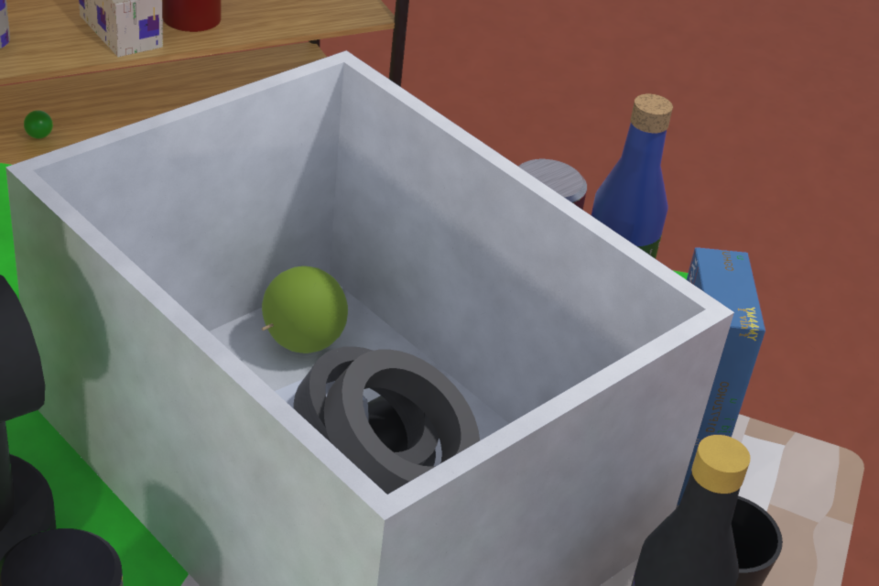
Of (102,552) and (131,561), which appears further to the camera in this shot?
(131,561)

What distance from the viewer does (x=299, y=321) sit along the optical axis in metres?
1.142

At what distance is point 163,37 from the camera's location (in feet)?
6.237

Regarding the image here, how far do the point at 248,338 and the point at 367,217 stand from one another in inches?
5.57

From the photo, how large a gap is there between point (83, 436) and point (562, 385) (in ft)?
1.171

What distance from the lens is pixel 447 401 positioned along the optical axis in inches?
38.25

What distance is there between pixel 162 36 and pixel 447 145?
0.903m

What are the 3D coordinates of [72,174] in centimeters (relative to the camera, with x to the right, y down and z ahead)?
(-25.7, -8.3, 100.5)

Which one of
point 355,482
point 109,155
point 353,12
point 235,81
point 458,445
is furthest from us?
point 235,81

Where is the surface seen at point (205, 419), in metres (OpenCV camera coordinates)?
(-0.145, 0.078, 0.887)

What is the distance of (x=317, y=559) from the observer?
0.842 m

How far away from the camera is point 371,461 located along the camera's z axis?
902 millimetres

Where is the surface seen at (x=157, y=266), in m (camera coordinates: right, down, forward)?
(-0.219, -0.020, 1.113)

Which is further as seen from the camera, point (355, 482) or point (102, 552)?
point (102, 552)

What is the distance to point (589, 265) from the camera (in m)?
1.005

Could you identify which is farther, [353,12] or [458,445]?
[353,12]

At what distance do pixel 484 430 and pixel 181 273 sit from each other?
0.888 feet

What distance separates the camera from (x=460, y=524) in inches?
32.57

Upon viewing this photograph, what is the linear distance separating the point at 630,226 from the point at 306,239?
0.905ft

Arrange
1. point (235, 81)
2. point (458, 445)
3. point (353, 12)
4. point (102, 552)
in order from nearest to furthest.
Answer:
point (102, 552) < point (458, 445) < point (353, 12) < point (235, 81)

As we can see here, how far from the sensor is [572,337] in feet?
3.437

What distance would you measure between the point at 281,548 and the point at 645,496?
0.893 ft

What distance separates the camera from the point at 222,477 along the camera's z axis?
0.899 m
